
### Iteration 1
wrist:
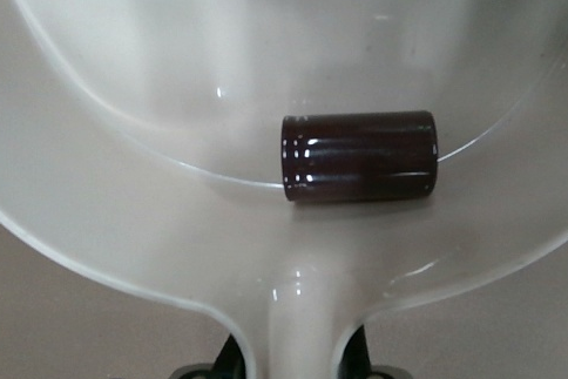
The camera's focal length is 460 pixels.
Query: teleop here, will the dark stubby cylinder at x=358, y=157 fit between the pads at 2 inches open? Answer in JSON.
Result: {"answer": true}
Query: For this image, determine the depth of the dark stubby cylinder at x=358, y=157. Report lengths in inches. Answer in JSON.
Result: {"answer_in": 6.4}
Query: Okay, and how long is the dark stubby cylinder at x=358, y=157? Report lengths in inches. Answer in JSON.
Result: {"answer_in": 2.2}

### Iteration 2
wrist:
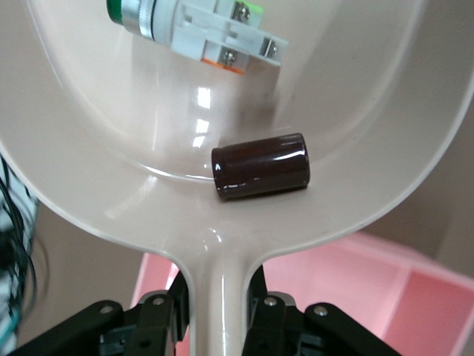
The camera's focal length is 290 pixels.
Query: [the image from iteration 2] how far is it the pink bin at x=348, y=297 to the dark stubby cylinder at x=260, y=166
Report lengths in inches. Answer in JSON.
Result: {"answer_in": 11.9}
